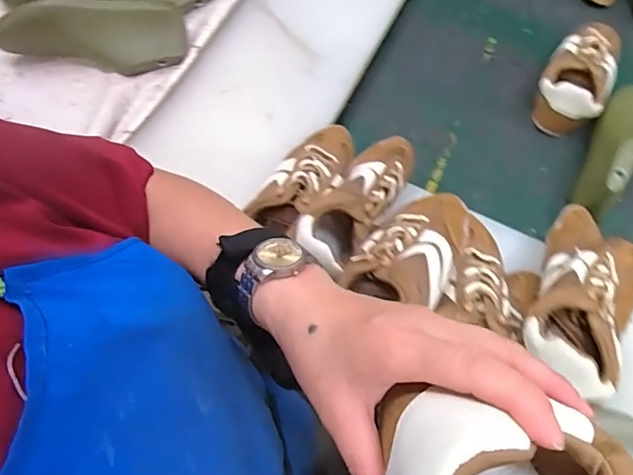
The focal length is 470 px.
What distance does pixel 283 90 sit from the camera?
688 millimetres

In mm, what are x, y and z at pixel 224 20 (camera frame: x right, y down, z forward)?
(-143, -338, 737)

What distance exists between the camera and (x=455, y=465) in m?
0.17

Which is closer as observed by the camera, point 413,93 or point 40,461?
point 40,461

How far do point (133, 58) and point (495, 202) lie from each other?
1.888 feet

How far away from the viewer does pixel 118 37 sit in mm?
670

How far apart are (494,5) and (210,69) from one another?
54.7cm

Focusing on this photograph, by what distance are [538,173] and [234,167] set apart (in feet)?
1.54

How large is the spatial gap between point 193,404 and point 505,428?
0.479 feet

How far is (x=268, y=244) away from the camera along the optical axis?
27.6cm

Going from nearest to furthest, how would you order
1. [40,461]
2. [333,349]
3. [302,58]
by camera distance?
1. [40,461]
2. [333,349]
3. [302,58]

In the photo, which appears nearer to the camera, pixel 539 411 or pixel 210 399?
pixel 539 411

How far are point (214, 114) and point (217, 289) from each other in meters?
0.46

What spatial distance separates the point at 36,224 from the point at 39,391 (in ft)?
0.30

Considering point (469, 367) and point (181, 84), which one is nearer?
point (469, 367)

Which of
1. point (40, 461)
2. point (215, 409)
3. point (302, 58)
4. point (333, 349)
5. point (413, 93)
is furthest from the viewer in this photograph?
point (413, 93)

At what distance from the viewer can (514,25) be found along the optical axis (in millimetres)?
846

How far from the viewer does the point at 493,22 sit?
0.84 meters

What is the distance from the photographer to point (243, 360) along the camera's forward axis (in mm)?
321

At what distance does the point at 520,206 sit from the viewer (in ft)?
2.30

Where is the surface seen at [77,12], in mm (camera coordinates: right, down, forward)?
(-322, -304, 645)

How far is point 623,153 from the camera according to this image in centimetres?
63.6

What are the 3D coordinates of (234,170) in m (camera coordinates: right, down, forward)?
(-0.121, -0.099, 0.698)
